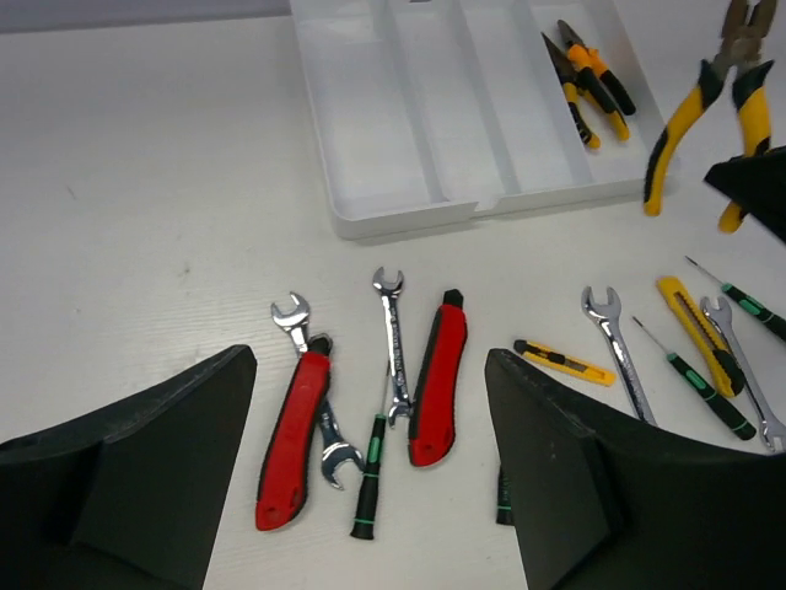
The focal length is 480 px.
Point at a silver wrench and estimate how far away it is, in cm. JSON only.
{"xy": [388, 289], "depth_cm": 44.4}
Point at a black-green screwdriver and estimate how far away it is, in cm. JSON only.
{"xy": [719, 405], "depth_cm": 44.0}
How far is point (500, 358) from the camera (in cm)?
13.7
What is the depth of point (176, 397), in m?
0.099
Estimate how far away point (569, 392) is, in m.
0.104
